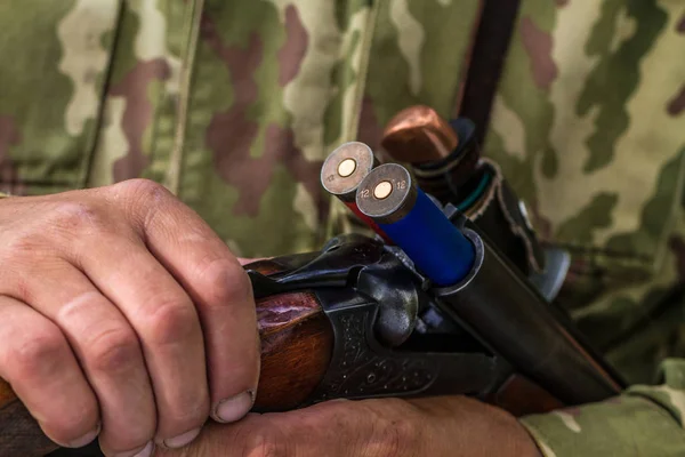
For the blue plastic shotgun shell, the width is 2.2 cm.
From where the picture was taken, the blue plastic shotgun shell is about 42.4 cm away.
